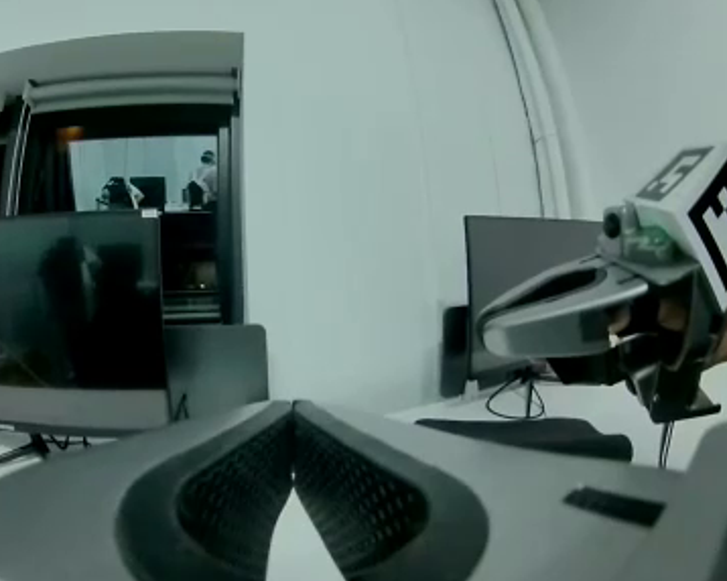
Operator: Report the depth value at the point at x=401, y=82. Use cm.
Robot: 85.3
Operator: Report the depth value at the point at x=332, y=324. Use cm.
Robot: 78.0
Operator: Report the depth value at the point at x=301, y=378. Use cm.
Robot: 75.3
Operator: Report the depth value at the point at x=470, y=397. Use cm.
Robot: 84.3
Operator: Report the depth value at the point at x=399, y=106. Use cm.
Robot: 84.9
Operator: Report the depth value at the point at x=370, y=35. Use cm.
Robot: 80.4
